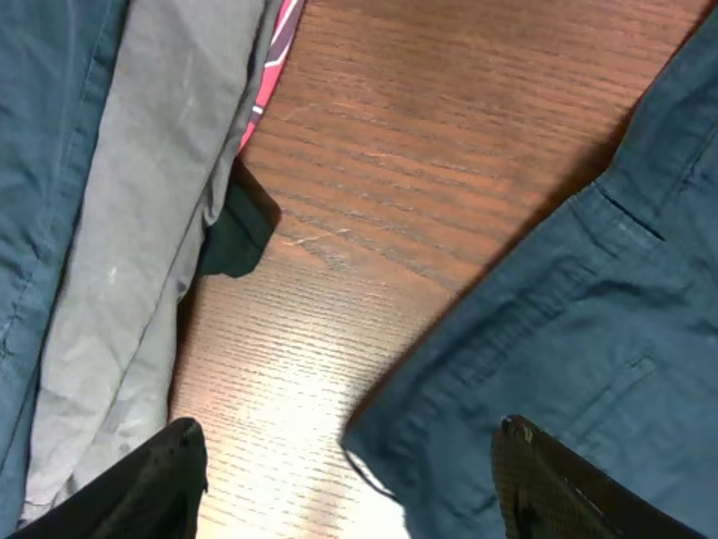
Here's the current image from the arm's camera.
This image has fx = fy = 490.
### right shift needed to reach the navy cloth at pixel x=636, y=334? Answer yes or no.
Yes.

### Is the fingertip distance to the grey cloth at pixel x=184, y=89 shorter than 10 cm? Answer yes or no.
No.

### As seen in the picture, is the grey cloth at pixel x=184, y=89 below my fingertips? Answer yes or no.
No.

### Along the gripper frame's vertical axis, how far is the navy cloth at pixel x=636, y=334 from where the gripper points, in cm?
Down: 8.3 cm.

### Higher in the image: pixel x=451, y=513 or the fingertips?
The fingertips.

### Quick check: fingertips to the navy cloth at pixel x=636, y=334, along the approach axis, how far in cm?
16.2 cm.

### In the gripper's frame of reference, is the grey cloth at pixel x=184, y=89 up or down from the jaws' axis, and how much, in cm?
Up: 4.7 cm.

